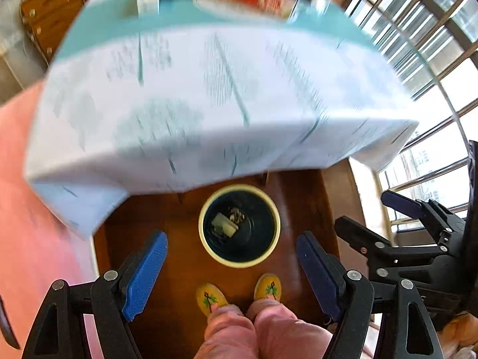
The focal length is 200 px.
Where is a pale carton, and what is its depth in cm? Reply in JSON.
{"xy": [224, 224], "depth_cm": 78.2}
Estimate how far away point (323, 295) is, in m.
0.072
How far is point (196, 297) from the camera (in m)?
0.703
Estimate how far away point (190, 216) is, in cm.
79.1
